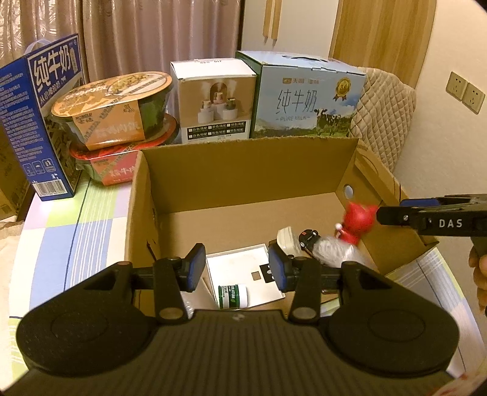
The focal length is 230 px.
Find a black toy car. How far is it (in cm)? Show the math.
Location: (307, 239)
Opposite edges: (303, 250), (313, 229)
Size in the image = √((313 - 303)² + (250 - 229)²) = 23 px
True size ≈ 3.4 cm
Depth = focal length × true size / size in the image = 230 × 3.4 / 23 = 34.0 cm
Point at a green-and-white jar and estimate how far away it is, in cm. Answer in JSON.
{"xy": [233, 296], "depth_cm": 25.1}
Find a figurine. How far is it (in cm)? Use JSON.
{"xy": [358, 221], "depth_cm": 28.4}
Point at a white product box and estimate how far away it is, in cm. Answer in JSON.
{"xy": [215, 100], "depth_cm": 34.8}
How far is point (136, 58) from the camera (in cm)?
103.2
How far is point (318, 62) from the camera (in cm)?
39.1
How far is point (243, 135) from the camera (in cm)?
42.0
